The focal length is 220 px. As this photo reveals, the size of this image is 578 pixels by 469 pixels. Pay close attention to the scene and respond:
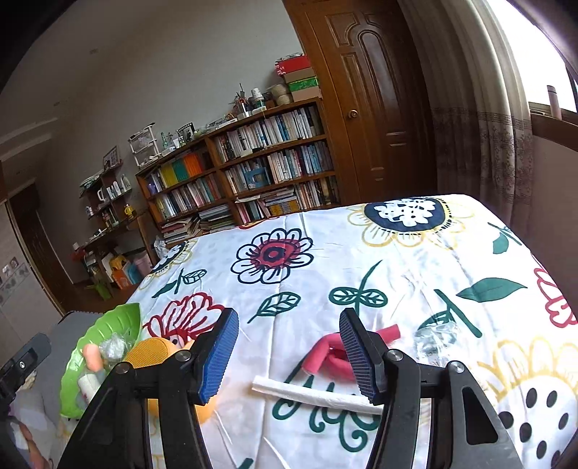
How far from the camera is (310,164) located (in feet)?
4.67

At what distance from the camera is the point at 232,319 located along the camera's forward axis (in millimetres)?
109

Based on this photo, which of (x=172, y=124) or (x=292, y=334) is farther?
(x=172, y=124)

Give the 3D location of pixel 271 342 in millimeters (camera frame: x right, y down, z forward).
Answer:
(-21, 96, 228)

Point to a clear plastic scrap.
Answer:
(435, 339)

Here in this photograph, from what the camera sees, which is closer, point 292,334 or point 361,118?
point 292,334

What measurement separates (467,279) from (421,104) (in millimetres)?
1678

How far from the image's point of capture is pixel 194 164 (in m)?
1.51

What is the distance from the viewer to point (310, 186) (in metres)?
1.50

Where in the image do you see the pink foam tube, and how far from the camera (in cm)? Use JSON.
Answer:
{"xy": [334, 355], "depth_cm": 18.3}

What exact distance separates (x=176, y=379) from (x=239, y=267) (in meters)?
0.32

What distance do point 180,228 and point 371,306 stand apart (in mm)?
1846

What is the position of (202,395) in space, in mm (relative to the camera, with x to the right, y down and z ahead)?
(-30, 47, 59)

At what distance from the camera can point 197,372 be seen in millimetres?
67

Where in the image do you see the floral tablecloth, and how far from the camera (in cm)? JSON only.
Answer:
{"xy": [361, 253], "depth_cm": 31.2}

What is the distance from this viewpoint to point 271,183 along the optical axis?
1512 mm

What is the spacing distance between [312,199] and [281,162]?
33.7cm

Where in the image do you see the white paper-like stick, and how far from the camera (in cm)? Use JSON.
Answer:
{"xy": [318, 395], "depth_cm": 15.6}

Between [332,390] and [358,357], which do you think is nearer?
[358,357]

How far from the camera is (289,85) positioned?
113.0 centimetres

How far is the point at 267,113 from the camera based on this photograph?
121.7 cm
